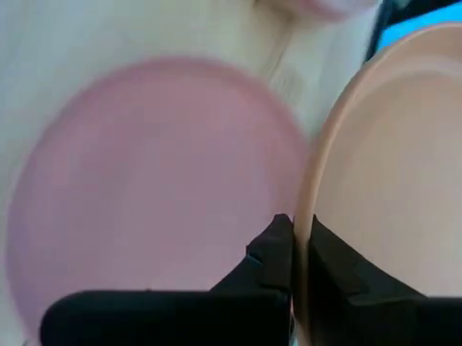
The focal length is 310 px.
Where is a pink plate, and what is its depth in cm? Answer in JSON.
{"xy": [145, 183], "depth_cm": 18.7}
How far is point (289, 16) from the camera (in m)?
0.260
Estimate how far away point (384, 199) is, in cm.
12.7
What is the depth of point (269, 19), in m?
0.247
